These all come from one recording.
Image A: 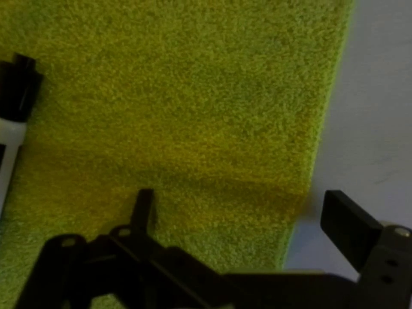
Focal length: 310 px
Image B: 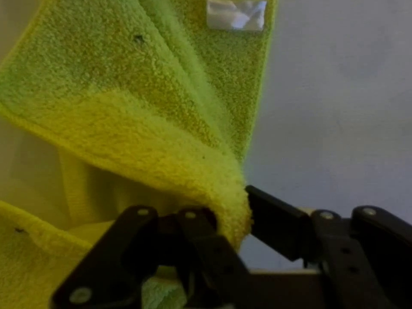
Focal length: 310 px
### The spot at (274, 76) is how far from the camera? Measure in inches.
8.1

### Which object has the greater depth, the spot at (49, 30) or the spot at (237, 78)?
spot at (237, 78)

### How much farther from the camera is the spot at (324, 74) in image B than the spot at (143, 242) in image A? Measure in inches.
4.0

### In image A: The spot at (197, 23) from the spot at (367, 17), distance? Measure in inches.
3.2

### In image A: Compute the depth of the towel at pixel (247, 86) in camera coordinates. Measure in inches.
6.0

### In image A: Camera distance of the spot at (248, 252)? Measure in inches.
6.5

